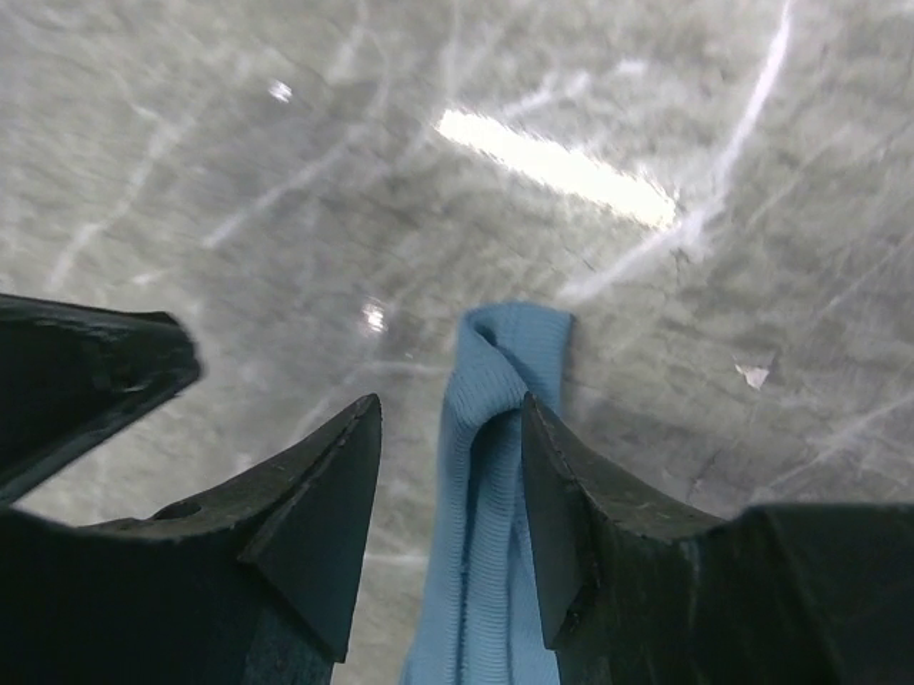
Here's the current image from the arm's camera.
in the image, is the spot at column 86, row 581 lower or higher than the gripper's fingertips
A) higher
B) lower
B)
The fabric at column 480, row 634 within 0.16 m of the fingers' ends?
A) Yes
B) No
A)
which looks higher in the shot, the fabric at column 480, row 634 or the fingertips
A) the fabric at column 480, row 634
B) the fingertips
B)
